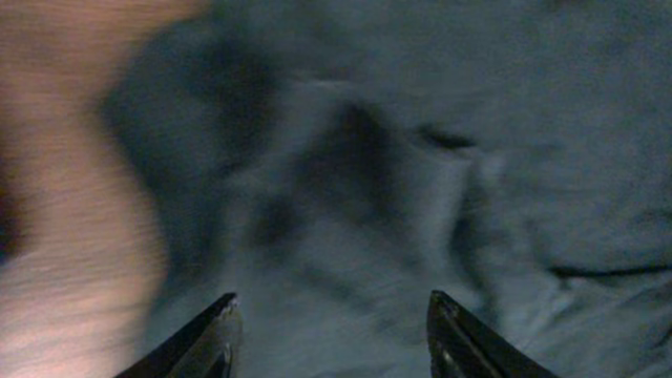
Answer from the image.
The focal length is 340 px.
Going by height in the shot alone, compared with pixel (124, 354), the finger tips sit higher.
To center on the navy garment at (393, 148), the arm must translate right.
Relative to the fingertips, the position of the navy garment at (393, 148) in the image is higher.
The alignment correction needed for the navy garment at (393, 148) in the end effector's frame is 0.023 m right and 0.026 m up.
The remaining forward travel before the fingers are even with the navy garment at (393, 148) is 0.061 m.
